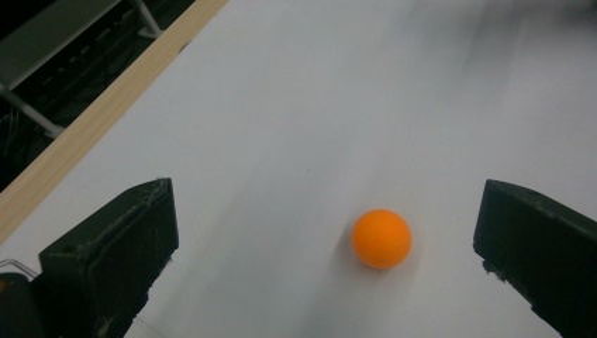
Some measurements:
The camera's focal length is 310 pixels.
gripper aperture needed for the ball? Give it in centimetres. Answer in a sentence.
The real-world width of the ball is close to 4.0 centimetres.
What's the distance to the ball from the camera position? Give it in centimetres. Answer in a sentence.
The z-distance from the camera to the ball is 19.8 centimetres.
